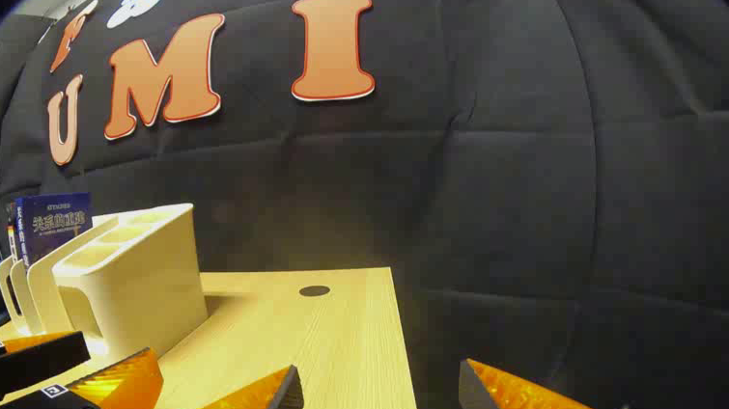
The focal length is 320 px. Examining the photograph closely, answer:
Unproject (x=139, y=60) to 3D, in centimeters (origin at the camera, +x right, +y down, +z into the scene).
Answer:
(-55.1, -43.3, 54.1)

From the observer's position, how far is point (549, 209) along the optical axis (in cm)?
55.8

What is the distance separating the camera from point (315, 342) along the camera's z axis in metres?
0.339

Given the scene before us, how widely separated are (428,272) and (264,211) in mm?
382

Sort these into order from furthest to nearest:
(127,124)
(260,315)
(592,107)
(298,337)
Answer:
(127,124) → (592,107) → (260,315) → (298,337)

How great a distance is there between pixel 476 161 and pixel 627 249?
1.291 ft

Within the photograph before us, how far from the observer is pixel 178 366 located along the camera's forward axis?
266mm

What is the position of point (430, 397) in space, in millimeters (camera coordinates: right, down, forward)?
(181, 588, 678)

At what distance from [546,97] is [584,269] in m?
0.419

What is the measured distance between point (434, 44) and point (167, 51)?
606 millimetres

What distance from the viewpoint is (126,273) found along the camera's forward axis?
0.253 m

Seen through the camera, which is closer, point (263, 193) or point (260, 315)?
point (260, 315)

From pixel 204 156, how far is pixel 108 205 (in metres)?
0.348

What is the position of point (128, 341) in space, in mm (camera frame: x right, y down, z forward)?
(-262, 160, 236)

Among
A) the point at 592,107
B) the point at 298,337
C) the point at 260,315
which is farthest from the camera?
the point at 592,107

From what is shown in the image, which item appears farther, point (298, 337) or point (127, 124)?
point (127, 124)

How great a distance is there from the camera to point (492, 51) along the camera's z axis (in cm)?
55.6

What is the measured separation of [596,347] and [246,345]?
2.358ft

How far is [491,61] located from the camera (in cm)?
56.0

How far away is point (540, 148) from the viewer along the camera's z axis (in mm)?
551

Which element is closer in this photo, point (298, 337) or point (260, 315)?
point (298, 337)

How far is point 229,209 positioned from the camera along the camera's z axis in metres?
0.636

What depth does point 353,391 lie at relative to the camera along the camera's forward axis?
0.238 meters
